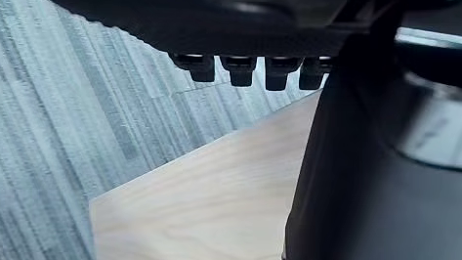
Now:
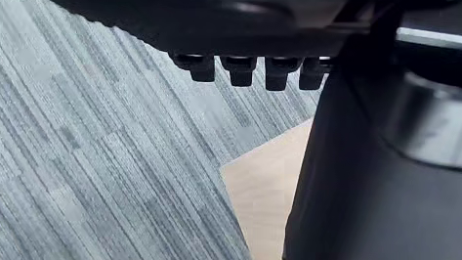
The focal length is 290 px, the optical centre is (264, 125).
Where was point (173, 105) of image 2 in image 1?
[40, 123]
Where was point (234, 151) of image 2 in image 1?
[110, 185]
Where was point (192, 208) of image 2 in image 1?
[37, 247]
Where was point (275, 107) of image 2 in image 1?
[171, 140]
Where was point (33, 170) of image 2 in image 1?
out of view
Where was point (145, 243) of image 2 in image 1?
out of view
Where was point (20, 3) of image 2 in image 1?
out of view
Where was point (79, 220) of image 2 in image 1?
out of view
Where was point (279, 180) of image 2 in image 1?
[123, 227]
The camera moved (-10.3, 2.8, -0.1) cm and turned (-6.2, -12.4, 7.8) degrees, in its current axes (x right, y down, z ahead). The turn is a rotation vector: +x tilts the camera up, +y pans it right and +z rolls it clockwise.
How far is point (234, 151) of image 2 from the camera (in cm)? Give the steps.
Match in image 1: (110, 185)
Lens distortion: small
With the camera's turn undone = (110, 185) rotated by (6.2, 12.4, -7.8) degrees = (191, 164)
Parallax in x = 191 − 234 = -43 px
Pixels from centre = 191 − 264 = -73 px
Depth = (focal length × move right − pixels from centre × move ahead) / parallax = (290 × (-10.3) − (-73) × (-0.1)) / (-43) = (-2987 − 7.3) / (-43) = -2994.3 / (-43) = 69.6 cm
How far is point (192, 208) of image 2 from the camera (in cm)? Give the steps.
Match in image 1: (37, 247)
Lens distortion: small
With the camera's turn undone = (37, 247) rotated by (6.2, 12.4, -7.8) degrees = (144, 220)
Parallax in x = 144 − 192 = -48 px
Pixels from centre = 144 − 264 = -120 px
Depth = (focal length × move right − pixels from centre × move ahead) / parallax = (290 × (-10.3) − (-120) × (-0.1)) / (-48) = (-2987 − 12) / (-48) = -2999 / (-48) = 62.5 cm
